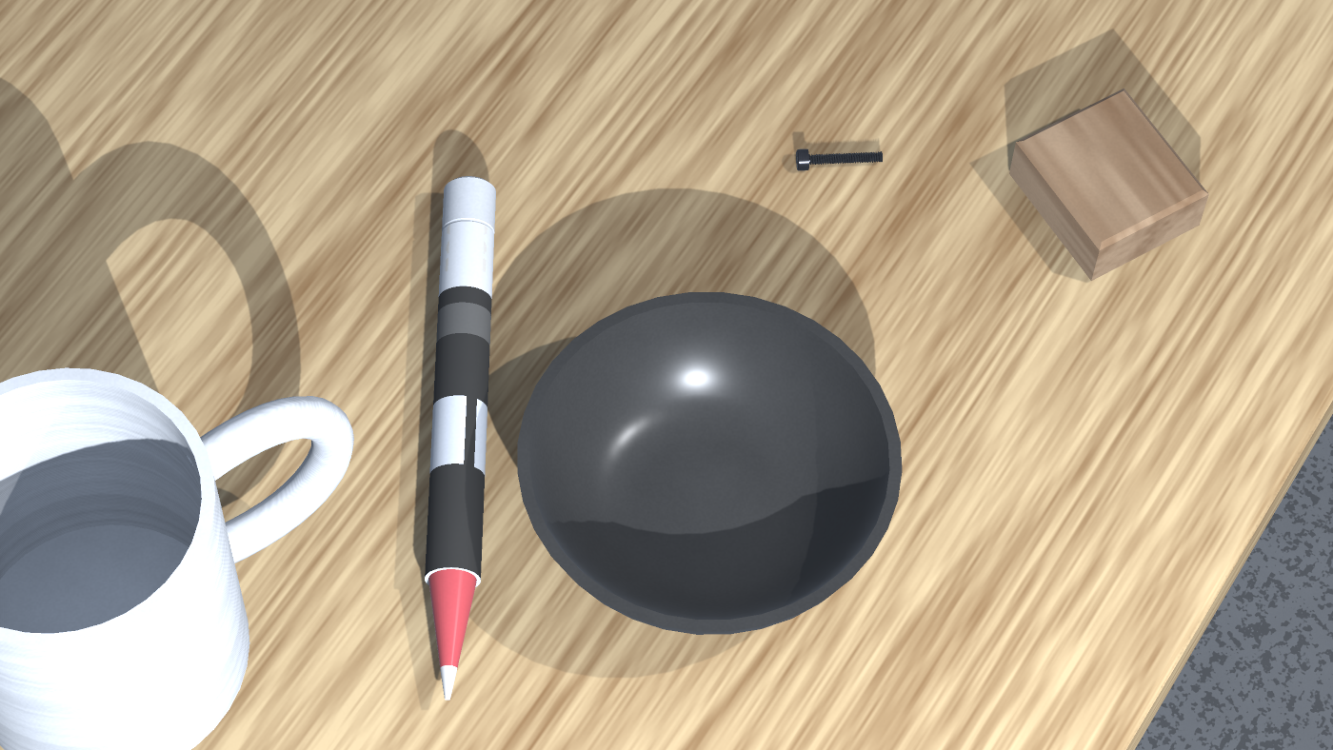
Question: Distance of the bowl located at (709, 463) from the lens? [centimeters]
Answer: 76.3

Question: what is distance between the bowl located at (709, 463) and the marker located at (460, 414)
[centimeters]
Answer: 6.3

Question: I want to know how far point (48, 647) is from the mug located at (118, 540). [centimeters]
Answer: 9.4

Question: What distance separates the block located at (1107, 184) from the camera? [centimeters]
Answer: 79.0

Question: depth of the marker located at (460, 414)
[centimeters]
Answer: 75.8

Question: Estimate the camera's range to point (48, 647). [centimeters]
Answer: 65.7

